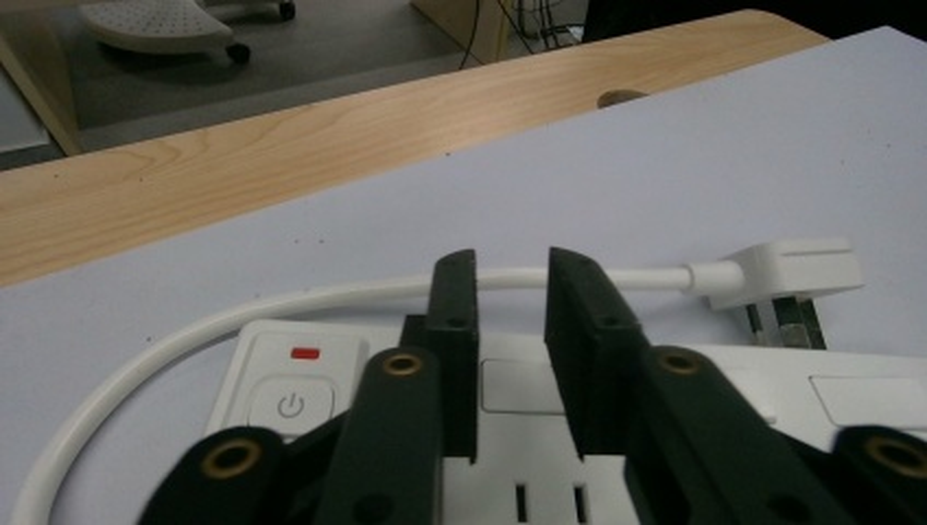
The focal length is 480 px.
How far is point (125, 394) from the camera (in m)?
0.129
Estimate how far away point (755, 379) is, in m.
0.123
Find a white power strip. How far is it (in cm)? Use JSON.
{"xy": [816, 392], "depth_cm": 12.2}
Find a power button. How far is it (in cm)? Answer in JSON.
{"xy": [294, 399], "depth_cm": 10.7}
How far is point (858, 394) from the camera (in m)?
0.123
